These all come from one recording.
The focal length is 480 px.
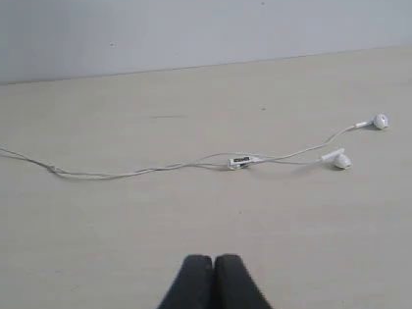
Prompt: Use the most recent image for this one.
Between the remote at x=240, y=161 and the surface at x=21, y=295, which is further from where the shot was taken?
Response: remote at x=240, y=161

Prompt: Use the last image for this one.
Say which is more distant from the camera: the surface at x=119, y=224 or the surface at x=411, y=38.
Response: surface at x=411, y=38

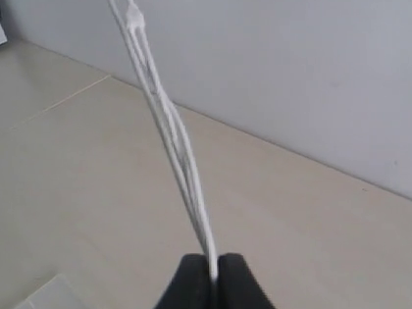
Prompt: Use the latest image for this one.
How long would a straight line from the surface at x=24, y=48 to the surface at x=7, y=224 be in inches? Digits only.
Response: 25.3

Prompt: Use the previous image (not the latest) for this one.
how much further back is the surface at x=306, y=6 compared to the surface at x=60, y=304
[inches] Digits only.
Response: 12.2

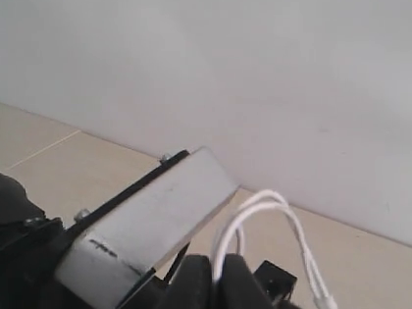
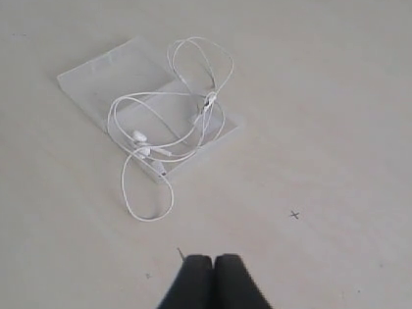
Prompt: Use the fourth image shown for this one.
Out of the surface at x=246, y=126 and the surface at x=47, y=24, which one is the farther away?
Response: surface at x=47, y=24

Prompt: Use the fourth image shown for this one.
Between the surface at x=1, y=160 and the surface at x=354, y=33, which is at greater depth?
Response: surface at x=354, y=33

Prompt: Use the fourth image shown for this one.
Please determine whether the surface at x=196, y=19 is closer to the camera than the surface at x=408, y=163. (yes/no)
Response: No

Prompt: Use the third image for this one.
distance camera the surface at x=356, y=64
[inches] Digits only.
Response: 19.9

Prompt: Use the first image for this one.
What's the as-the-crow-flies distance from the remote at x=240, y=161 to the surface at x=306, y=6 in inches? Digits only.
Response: 11.5

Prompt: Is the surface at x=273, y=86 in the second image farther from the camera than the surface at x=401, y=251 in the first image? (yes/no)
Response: Yes

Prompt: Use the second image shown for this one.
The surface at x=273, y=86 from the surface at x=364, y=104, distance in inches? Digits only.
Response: 5.3

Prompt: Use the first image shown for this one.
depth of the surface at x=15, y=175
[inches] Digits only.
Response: 19.3

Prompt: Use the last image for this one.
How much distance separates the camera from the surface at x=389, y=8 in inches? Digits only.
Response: 25.5

